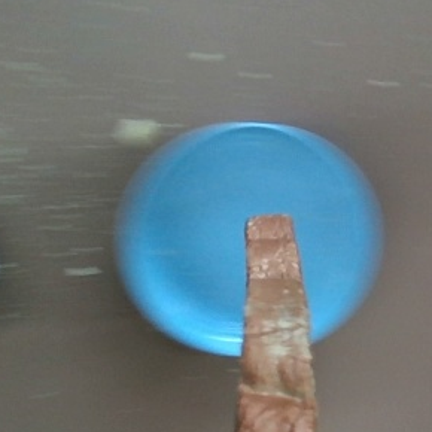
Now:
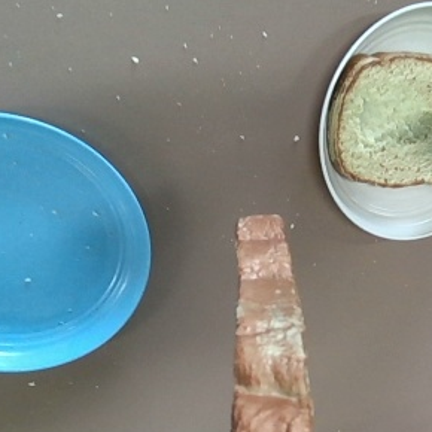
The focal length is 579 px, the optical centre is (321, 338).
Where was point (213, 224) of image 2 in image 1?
[423, 238]
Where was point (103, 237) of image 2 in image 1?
[329, 243]
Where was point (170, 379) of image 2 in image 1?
[359, 382]
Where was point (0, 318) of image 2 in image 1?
[229, 309]
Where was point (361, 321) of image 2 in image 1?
out of view
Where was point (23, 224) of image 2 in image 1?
hidden
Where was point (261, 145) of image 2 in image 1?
out of view
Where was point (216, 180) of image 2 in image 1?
out of view
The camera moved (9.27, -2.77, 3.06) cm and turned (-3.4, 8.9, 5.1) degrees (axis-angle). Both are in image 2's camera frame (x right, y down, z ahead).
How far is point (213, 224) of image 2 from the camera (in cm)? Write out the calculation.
Same point in image 1: (423, 238)
Lens distortion: small
Without the rotation = (423, 238) rotated by (3.4, -8.9, -5.1) degrees = (322, 199)
Disparity in x = 322 - 213 = 109 px
Pixels from centre = 322 - 321 = 1 px
Depth = (focal length × move right - pixels from centre × move ahead) / disparity = (579 × 9.27 - 1 × 3.06) / 109 = (5367.33 - 3.06) / 109 = 5364.27 / 109 = 49.2 cm
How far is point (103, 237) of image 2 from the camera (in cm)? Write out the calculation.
Same point in image 1: (329, 243)
Lens distortion: small
Without the rotation = (329, 243) rotated by (3.4, -8.9, -5.1) degrees = (228, 210)
Disparity in x = 228 - 103 = 125 px
Pixels from centre = 228 - 321 = -93 px
Depth = (focal length × move right - pixels from centre × move ahead) / disparity = (579 × 9.27 - (-93) × 3.06) / 125 = (5367.33 - (-284.58)) / 125 = 5651.91 / 125 = 45.2 cm
